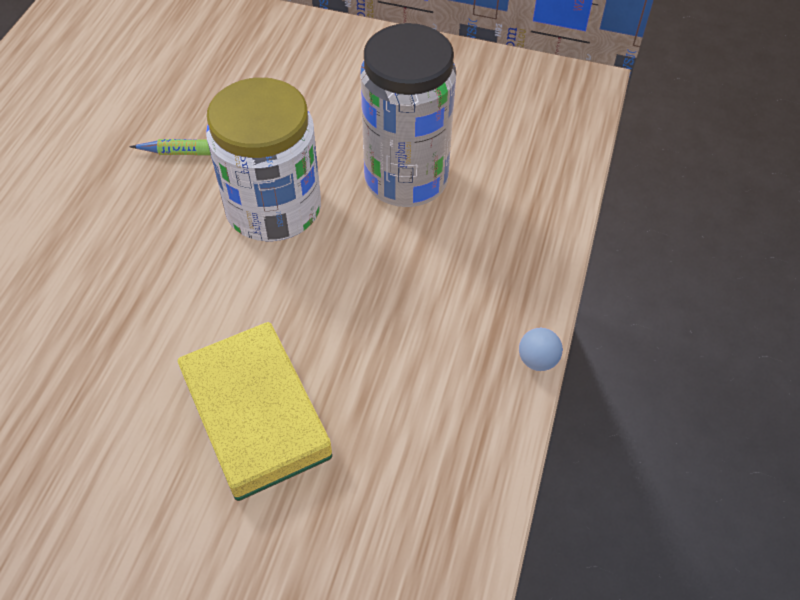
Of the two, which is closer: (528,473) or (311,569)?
(311,569)

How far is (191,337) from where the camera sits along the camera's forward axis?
0.675m

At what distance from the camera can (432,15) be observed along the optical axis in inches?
42.72

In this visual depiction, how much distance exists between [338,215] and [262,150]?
123 mm

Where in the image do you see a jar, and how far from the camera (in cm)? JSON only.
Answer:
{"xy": [264, 158], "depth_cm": 64.9}

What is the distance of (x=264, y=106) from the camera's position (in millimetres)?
658

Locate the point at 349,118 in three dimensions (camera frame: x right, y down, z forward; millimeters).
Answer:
(-47, -171, 814)

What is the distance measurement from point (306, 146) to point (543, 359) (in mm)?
241

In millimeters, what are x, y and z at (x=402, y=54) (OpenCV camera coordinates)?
(2, -185, 651)

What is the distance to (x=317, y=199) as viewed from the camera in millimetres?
725

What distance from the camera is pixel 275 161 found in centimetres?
65.1

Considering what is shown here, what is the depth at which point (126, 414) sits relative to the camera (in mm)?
637

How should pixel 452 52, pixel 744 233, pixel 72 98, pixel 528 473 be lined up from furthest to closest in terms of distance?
pixel 744 233 > pixel 72 98 > pixel 452 52 > pixel 528 473

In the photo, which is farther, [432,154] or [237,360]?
[432,154]

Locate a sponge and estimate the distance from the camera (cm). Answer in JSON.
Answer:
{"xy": [255, 410], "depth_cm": 61.0}

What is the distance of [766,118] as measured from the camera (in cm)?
179.4

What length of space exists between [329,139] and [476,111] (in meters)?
0.143

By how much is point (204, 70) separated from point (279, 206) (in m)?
0.241

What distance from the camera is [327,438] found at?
0.599 meters
